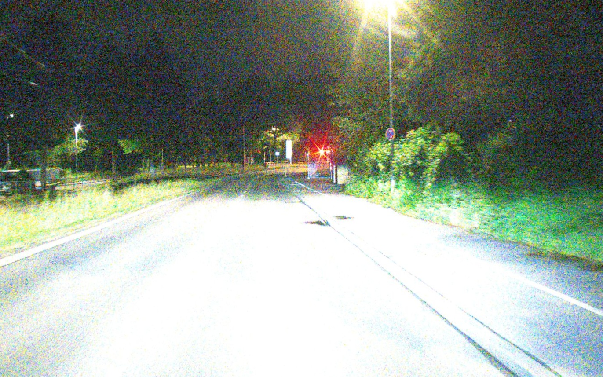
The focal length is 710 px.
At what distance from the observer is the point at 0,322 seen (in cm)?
720

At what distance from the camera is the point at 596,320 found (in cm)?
665

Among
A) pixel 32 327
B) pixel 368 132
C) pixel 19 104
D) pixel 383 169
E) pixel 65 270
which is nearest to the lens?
pixel 32 327

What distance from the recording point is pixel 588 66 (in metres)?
17.8

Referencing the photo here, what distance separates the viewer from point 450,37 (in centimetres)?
1623

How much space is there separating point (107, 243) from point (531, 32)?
10.1m

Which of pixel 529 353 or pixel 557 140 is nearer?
pixel 529 353

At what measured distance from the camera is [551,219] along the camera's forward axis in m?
13.4

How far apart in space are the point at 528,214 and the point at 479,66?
7.87 metres

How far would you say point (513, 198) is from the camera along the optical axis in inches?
547

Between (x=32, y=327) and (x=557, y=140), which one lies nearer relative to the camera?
(x=32, y=327)

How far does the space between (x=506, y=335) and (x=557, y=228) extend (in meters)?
7.77

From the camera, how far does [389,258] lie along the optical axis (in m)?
11.6

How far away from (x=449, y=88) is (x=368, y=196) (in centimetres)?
1394

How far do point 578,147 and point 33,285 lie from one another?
9.64 metres

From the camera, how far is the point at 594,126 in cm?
1321

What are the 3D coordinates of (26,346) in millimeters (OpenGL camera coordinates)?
(-2416, -1325, -6210)

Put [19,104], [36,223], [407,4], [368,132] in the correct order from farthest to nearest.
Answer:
[19,104], [368,132], [407,4], [36,223]

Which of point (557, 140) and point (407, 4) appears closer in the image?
point (557, 140)

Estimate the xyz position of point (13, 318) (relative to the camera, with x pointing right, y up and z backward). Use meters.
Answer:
(-3.00, -1.29, -7.36)

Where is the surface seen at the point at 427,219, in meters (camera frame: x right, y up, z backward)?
(3.41, -0.80, -19.36)

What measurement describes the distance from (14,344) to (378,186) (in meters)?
25.3

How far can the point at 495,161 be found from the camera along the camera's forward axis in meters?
14.2
